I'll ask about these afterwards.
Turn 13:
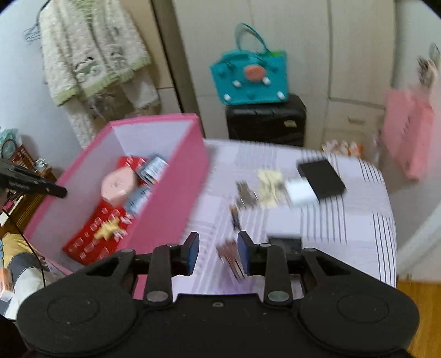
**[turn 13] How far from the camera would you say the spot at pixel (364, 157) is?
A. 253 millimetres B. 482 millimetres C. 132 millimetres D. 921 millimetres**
D. 921 millimetres

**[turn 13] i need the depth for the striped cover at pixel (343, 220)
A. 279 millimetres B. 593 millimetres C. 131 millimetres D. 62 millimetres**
A. 279 millimetres

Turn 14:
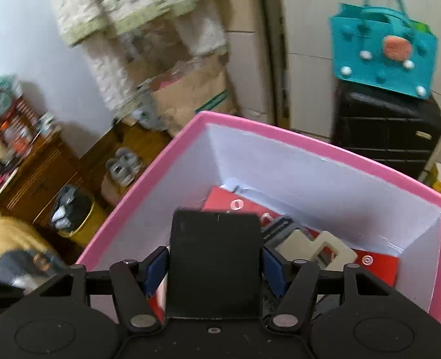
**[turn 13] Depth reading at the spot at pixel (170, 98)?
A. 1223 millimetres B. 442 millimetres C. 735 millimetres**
A. 1223 millimetres

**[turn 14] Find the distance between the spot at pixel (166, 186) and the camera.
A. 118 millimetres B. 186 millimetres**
B. 186 millimetres

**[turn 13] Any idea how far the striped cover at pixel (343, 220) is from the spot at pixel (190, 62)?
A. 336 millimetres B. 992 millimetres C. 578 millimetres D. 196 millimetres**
B. 992 millimetres

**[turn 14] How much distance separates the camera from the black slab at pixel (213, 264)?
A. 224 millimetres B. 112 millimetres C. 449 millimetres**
B. 112 millimetres

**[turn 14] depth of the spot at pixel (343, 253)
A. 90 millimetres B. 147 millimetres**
B. 147 millimetres

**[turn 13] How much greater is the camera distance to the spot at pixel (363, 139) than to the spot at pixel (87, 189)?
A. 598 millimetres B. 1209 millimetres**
A. 598 millimetres

